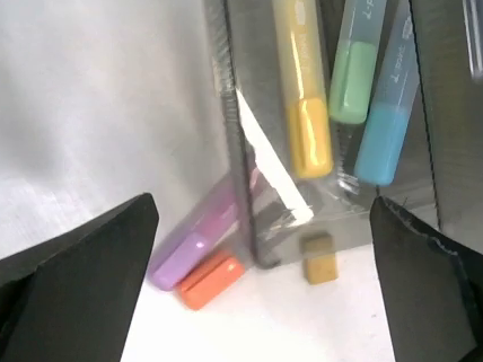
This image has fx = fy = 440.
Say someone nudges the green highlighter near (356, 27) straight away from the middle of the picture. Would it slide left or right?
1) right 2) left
1
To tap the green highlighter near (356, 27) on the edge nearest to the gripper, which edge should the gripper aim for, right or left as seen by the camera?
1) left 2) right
1
